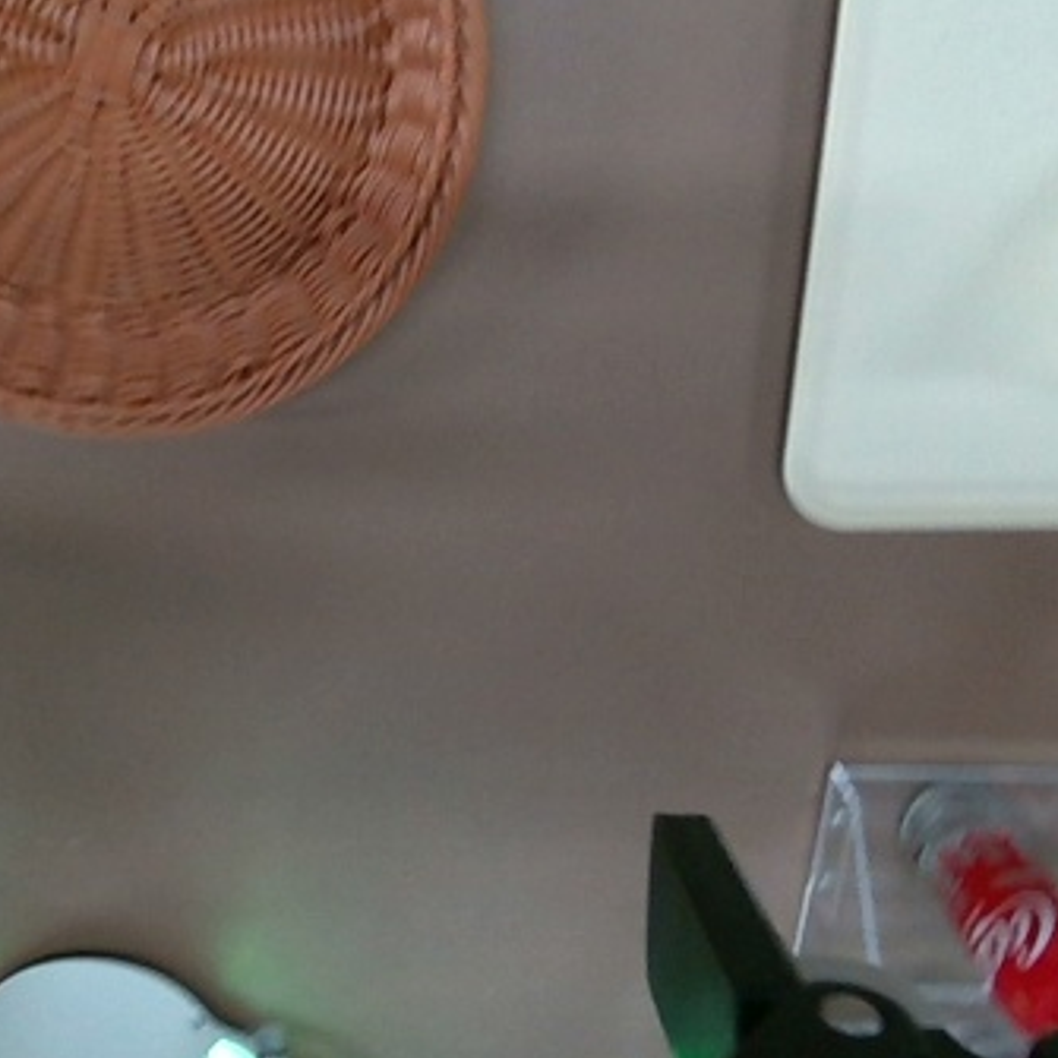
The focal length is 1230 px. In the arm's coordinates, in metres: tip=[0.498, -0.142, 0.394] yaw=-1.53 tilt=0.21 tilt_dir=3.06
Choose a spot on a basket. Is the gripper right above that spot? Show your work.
Basket: pixel (93, 42)
Where the gripper would land: (374, 256)
Error right in the image ≈ -0.112 m
Error up in the image ≈ 0.080 m
Image right, in the arm's axes = (cos(yaw), sin(yaw)) = (cos(-1.53), sin(-1.53)) = (0.041, -0.999)
Image up, in the arm's axes = (-sin(yaw), cos(yaw)) = (0.999, 0.041)
Move = error right · image right + error up · image up = -0.112 · (0.041, -0.999) + 0.080 · (0.999, 0.041) = (0.075, 0.115) m
Target = tip + move = (0.498, -0.142) + (0.075, 0.115) = (0.573, -0.027) m
Length of the move = √(0.075² + 0.115²) = 0.137 m
Lined up (within 0.02 m)? 0.137 ≥ 0.02, so no
